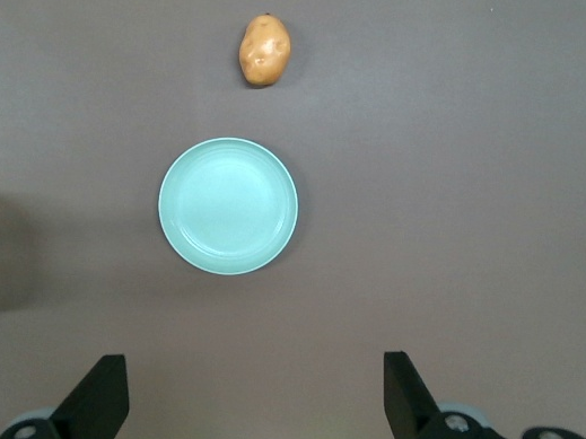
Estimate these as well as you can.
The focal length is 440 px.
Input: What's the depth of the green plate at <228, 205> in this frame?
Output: 635 mm
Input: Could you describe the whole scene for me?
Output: A round, pale turquoise plate sits empty on a plain grayish-brown surface, with a potato lying beyond it near the top of the view. Two dark gripper fingers reach in from the bottom corners, and soft shadows fall across the surface.
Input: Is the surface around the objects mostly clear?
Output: Yes, mostly clear.
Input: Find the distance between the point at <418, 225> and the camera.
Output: 663 mm
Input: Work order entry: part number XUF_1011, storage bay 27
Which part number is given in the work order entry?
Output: XUF_1011
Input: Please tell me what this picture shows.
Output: It shows a potato and an empty pale turquoise plate on a plain grayish-brown surface, with dark gripper fingers at the bottom edge.
